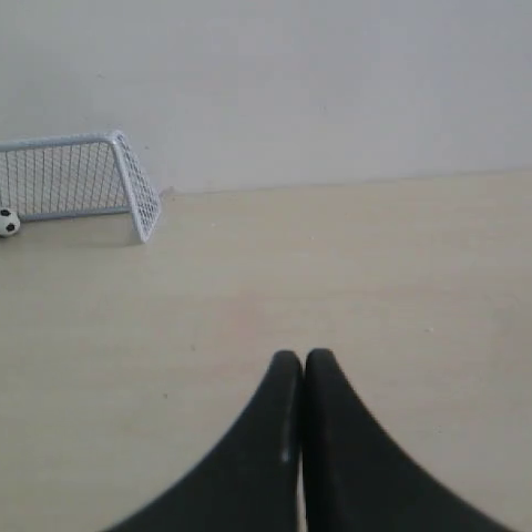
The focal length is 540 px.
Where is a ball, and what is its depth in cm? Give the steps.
Position in the image: (2, 222)
Opposite edges: (4, 208), (4, 236)
Apparent size = 236 − 208 = 28 px
Actual size ≈ 3.5 cm
Depth = focal length × actual size / apparent size = 540 × 3.5 / 28 = 67.5 cm
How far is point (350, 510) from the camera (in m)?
0.063
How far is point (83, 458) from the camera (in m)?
0.357
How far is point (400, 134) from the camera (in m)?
0.657
